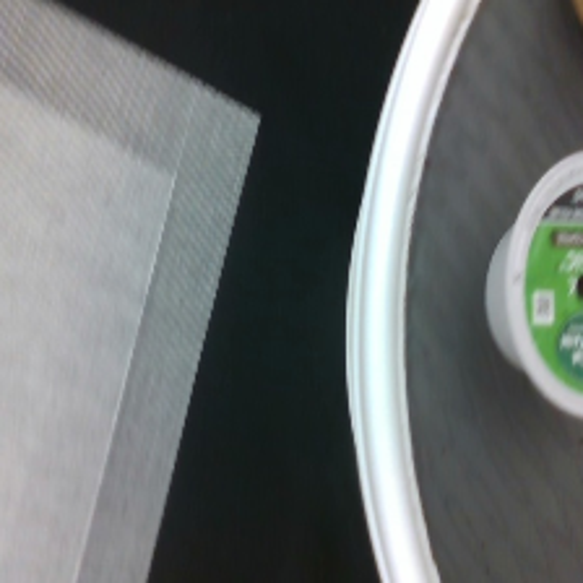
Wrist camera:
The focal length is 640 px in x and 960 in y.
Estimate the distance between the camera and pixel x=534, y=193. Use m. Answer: 0.191
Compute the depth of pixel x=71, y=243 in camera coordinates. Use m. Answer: 0.415
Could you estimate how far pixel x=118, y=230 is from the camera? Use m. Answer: 0.414
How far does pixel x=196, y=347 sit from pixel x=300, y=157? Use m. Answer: 0.105
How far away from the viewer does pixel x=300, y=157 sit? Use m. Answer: 0.410
